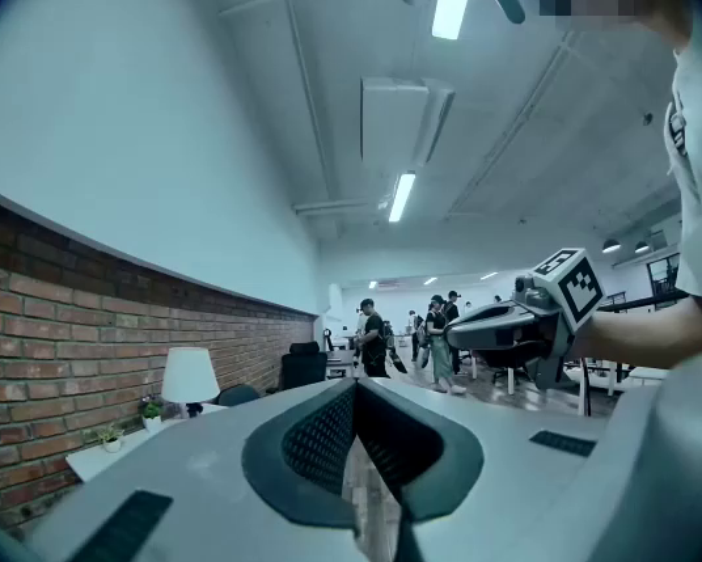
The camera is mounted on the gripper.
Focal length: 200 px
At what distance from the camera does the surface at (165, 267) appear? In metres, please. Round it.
0.6 meters
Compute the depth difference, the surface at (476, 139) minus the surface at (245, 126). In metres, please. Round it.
0.8 meters
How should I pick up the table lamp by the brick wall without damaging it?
Hold it by its base or stem rather than squeezing the white shade, and keep it upright.
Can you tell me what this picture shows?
It shows a bright open room seen over a gripper's dark fingers, with a brick wall, a lamp and plants on the left, several people standing in the background, and a second device bearing a black-and-white marker cube by someone's arm on the right.
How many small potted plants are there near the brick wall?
There are two small potted plants.
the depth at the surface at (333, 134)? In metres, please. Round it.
1.9 meters
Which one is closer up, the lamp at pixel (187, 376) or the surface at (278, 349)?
The lamp at pixel (187, 376)
